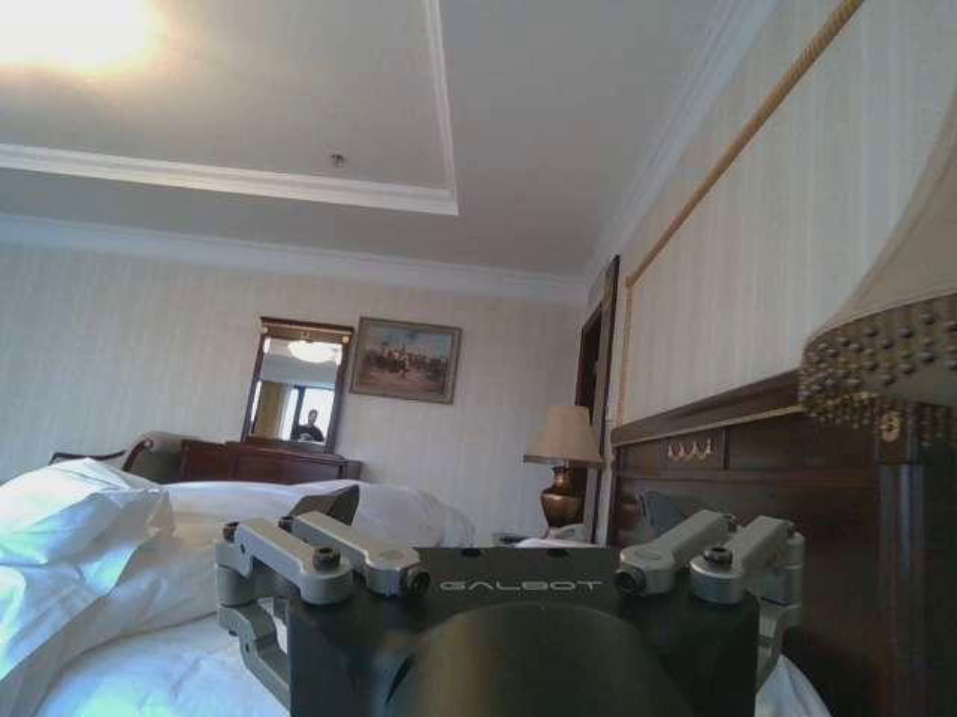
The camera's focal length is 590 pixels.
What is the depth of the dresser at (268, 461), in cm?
396.9
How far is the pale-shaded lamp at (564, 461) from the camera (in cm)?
307.4
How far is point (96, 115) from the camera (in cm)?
329.1
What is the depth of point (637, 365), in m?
2.659
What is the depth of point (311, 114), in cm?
301.4
